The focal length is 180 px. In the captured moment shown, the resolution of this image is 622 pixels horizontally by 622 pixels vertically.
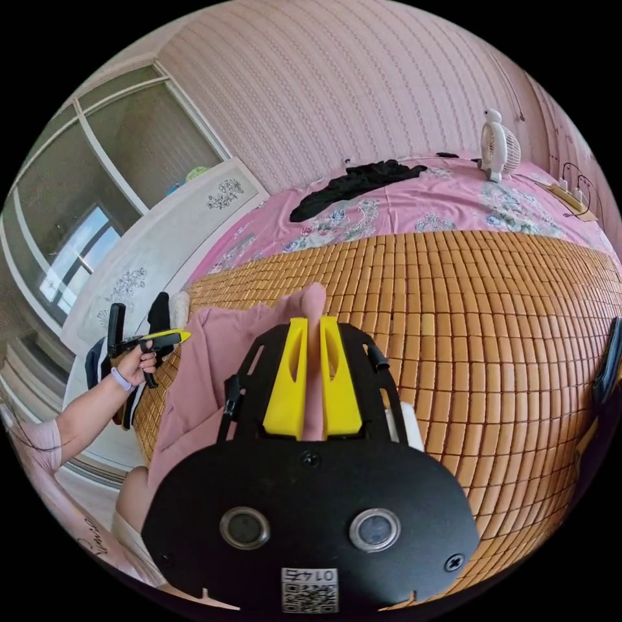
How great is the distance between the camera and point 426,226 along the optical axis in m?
0.365

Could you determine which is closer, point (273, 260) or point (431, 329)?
point (431, 329)

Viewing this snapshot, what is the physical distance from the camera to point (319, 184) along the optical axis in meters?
0.975

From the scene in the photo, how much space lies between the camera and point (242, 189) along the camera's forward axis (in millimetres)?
1213

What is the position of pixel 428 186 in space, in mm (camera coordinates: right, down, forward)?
(418, -472, 469)

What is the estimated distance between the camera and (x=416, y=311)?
0.262 meters

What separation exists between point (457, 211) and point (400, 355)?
1.462ft

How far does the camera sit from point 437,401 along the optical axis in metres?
0.180

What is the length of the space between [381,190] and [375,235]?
13.25 inches

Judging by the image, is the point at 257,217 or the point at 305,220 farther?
the point at 257,217

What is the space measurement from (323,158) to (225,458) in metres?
1.593

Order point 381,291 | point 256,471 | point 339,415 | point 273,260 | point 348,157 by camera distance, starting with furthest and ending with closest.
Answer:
point 348,157 → point 273,260 → point 381,291 → point 339,415 → point 256,471

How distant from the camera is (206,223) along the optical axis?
3.414 feet

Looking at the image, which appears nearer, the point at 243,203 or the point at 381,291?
the point at 381,291

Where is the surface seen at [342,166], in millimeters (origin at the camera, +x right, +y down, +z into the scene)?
(220, -1119, 1056)

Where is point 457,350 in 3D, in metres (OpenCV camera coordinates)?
(0.199, 0.045, 0.199)

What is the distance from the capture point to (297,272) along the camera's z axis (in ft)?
1.572

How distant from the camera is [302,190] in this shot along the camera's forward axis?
105.6cm

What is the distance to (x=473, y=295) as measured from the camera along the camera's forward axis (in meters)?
0.224

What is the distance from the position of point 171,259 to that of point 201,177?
2.202 feet

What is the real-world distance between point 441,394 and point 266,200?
1684 mm

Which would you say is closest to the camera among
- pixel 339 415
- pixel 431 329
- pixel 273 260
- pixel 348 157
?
pixel 339 415

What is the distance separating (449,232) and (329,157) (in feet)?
4.045
